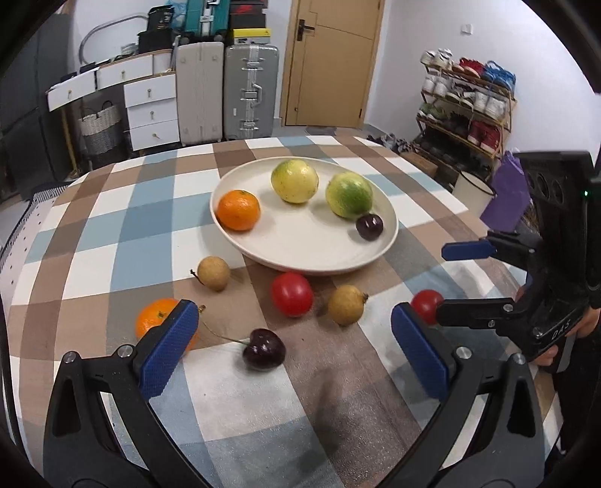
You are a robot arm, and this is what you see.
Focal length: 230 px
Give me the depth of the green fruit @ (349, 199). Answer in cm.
26.3 cm
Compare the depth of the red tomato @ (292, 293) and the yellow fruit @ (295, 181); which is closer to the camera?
The red tomato
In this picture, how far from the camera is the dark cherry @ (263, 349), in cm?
14.0 cm
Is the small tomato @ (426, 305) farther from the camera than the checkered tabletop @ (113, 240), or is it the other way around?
The checkered tabletop
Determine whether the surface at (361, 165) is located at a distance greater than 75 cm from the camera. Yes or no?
No
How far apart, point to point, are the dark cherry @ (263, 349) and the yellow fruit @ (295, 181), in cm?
20.0 cm
